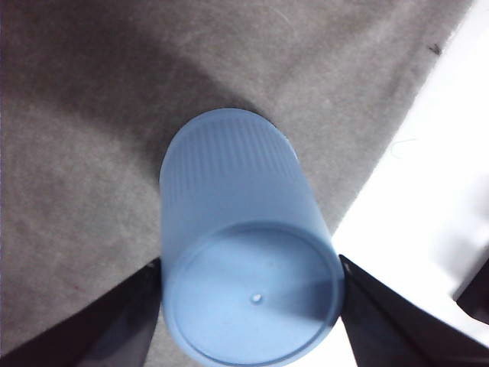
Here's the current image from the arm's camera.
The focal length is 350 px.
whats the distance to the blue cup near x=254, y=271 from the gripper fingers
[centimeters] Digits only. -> 2.0
